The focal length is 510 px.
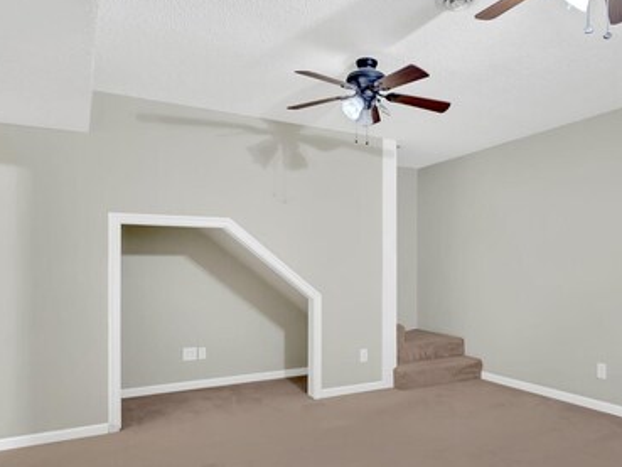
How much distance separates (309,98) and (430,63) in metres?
1.12

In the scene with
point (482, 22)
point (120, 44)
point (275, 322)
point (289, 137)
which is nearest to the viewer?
point (482, 22)

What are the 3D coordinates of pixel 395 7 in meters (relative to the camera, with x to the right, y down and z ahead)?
(0.43, -1.12, 2.58)

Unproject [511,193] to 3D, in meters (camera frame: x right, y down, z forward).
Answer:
(2.06, -0.42, 5.00)

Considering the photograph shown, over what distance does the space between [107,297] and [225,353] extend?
5.37 feet

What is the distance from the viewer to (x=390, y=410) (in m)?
4.19

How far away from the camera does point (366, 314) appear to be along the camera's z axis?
492 cm

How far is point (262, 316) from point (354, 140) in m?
2.08

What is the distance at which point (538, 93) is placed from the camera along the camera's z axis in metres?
3.64

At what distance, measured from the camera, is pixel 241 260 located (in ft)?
17.6

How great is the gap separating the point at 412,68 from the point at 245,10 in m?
0.89

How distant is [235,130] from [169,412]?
7.96 feet

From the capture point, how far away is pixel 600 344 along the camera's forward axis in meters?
3.98

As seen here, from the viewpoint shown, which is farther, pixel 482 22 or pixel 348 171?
pixel 348 171

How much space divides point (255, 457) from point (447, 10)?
2.86 metres

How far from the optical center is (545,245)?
4590 millimetres

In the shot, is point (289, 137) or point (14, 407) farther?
point (289, 137)

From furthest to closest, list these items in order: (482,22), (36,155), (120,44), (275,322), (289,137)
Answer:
(275,322), (289,137), (36,155), (120,44), (482,22)

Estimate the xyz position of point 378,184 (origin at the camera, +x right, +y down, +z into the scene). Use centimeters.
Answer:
(69, -48, 505)

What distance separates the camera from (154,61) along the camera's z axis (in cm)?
348

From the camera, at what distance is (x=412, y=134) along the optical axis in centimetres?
488

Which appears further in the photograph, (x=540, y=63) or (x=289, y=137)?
(x=289, y=137)

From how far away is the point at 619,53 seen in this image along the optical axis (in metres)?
2.92
